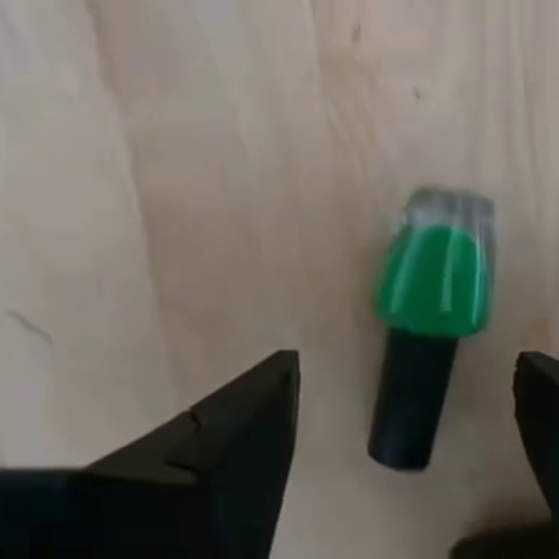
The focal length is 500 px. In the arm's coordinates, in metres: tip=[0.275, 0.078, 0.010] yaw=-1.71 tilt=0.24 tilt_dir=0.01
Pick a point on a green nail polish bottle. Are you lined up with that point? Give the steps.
Green nail polish bottle: at (434, 286)
Going straight down, the gripper lands at: (403, 367)
Offset right in the picture ≈ 0.006 m
Offset up in the picture ≈ 0.018 m
Picture right, in the arm's axes = (cos(yaw), sin(yaw)) = (cos(-1.71), sin(-1.71)) = (-0.139, -0.990)
Picture up, in the arm's axes = (-sin(yaw), cos(yaw)) = (0.990, -0.139)
Move = offset right × picture right + offset up × picture up = 0.006 × (-0.139, -0.990) + 0.018 × (0.990, -0.139) = (0.017, -0.008) m
Goal = tip + move = (0.275, 0.078) + (0.017, -0.008) = (0.292, 0.070) m
Distance to move = √(0.017² + (-0.008)²) = 0.019 m
Lined up (within 0.02 m)? 0.019 < 0.02, so yes
